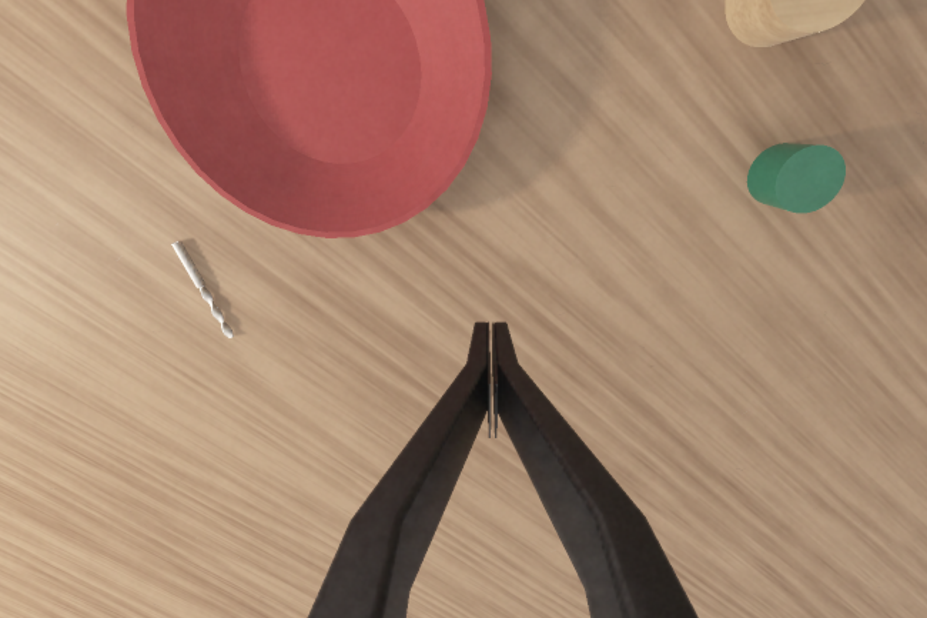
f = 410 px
### Which sits nearest the claw tips: the plate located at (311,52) or the drill bit?
The plate

### Determine the axial distance between the fingertips and the cylinder located at (796,176).
6.2 centimeters

### Relative to the gripper's current aim, how far over and up or down is the cylinder located at (796,176)?
14.2 centimeters to the right, then 5.1 centimeters up

### Given the gripper's current pointing direction, how far ahead of the fingertips is the point at (275,303)?
9.4 centimeters

### Robot, is the point at (796,541) under 70 centimeters from your finger tips?
Yep

### Is the point at (275,303) leftwards compared to the claw?
Yep

### What is the separation between the fingertips and the point at (380,331)?
12.1 centimeters

